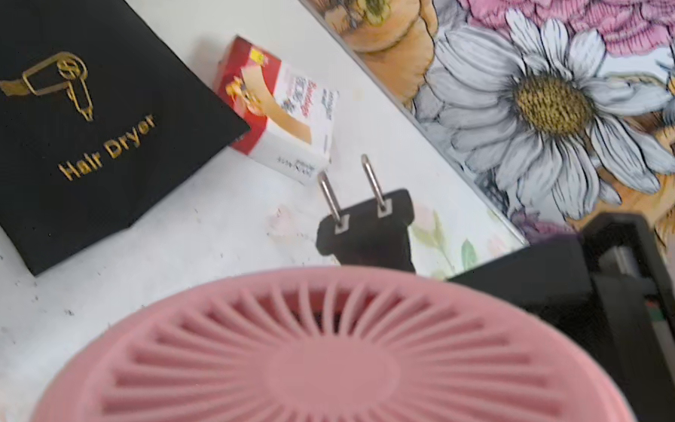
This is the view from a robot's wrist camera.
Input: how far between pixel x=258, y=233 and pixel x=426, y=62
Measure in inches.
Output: 16.3 inches.
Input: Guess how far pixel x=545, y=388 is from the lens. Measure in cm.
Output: 7.5 centimeters.
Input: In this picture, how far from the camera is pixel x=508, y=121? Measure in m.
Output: 0.746 meters.
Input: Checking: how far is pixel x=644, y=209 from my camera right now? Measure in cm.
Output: 71.4 centimeters.
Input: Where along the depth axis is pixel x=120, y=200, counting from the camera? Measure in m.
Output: 0.426 meters.
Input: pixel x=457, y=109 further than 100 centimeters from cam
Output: No.
